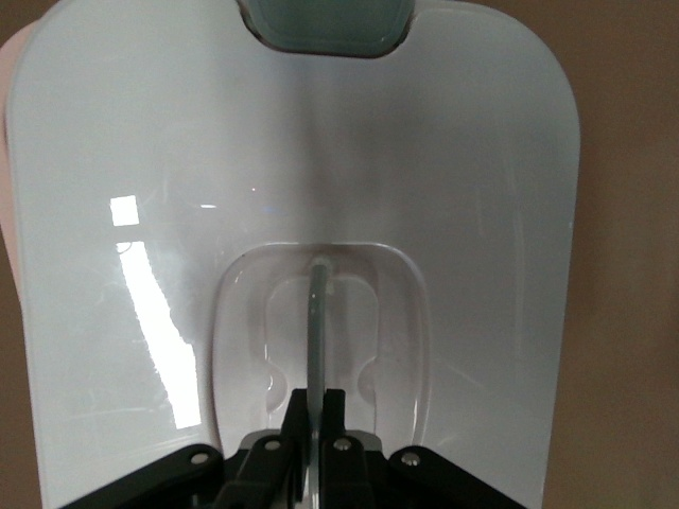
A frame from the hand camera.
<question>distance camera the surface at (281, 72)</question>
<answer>19.4 centimetres.</answer>
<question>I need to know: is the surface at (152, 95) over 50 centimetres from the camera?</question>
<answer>Nope.</answer>
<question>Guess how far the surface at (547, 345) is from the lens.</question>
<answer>24.7 centimetres.</answer>
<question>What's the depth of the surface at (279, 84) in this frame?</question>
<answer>19.5 centimetres.</answer>
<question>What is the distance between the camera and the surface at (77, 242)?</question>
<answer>19.7 centimetres.</answer>
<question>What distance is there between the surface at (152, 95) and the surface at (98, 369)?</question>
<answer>13.9 centimetres.</answer>
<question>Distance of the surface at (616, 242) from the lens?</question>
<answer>36.2 centimetres.</answer>
